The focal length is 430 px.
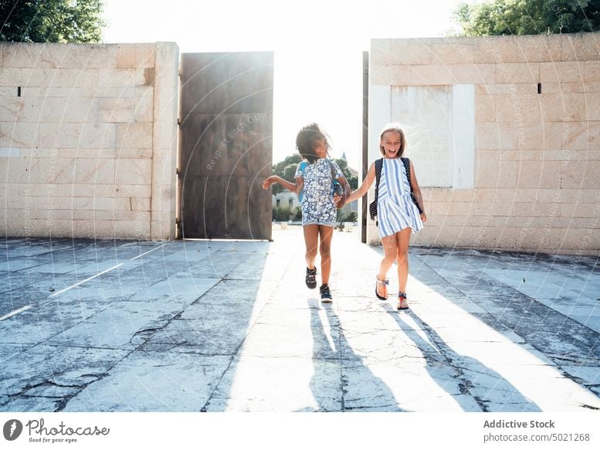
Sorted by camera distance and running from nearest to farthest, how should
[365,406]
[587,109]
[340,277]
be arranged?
[365,406], [340,277], [587,109]

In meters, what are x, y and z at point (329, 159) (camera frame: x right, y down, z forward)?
(0.27, -0.62, 4.00)

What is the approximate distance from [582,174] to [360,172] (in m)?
3.91

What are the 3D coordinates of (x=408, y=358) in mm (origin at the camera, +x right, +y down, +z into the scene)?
(602, 744, 2374)

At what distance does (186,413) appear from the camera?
1.64 m

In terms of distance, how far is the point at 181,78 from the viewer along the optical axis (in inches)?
339

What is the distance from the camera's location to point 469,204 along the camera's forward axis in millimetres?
7780

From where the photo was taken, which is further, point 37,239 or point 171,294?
point 37,239

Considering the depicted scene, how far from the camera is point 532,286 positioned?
4.52 meters

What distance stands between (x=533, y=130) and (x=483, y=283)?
4342 mm

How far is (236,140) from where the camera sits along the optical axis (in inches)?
334

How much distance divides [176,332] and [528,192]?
7.02 m

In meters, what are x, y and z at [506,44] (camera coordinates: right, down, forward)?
(3.73, -3.27, 7.74)

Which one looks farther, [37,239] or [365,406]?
[37,239]

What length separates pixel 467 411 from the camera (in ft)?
5.78

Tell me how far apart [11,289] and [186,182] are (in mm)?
4919

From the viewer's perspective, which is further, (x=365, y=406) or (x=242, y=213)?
(x=242, y=213)

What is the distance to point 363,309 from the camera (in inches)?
138

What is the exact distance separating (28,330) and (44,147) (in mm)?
6863

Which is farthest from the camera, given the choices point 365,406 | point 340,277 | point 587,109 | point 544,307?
point 587,109

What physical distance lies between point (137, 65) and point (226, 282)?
19.1ft

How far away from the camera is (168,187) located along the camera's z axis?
8.26 meters

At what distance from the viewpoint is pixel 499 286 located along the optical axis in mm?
4502
